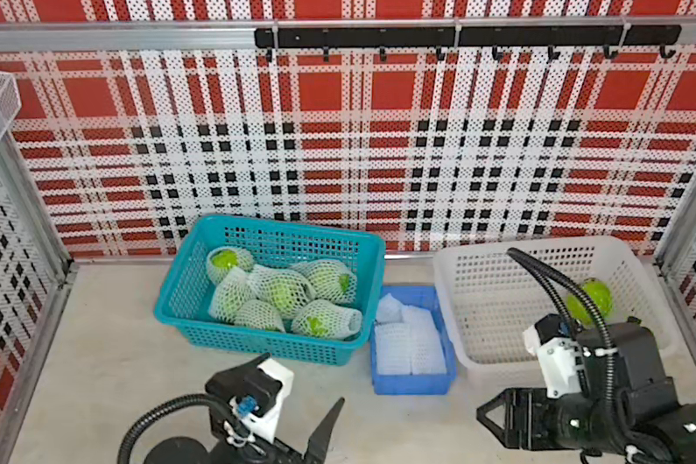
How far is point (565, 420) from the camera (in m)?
0.65
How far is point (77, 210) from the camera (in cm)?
118.7
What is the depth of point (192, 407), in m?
0.51
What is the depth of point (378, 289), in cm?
105.3
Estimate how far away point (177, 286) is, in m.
1.08
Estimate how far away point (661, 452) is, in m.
0.53
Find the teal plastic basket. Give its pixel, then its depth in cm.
(184, 293), 110.2 cm
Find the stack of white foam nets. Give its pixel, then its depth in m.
(407, 340), 1.058 m
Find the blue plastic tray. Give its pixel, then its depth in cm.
(424, 296), 112.4 cm
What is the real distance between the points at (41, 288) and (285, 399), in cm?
84.1
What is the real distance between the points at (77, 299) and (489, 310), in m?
0.76
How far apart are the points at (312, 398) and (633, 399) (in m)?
0.57
